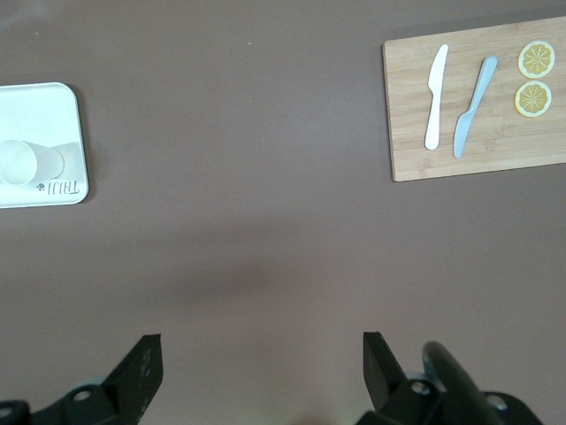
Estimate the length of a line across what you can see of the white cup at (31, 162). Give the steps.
Actual size ~ 6.6 cm
Endpoints: (31, 142), (31, 181)
Size in the image = 181 - 142 = 39 px
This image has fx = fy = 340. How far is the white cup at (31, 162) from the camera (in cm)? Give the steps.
Distance from the camera = focal length * actual size / size in the image = 340 * 6.6 / 39 = 57.5 cm
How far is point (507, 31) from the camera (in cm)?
56.4
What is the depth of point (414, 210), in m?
0.621
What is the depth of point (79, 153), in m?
0.633
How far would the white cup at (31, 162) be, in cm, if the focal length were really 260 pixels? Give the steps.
Distance from the camera = focal length * actual size / size in the image = 260 * 6.6 / 39 = 44.0 cm
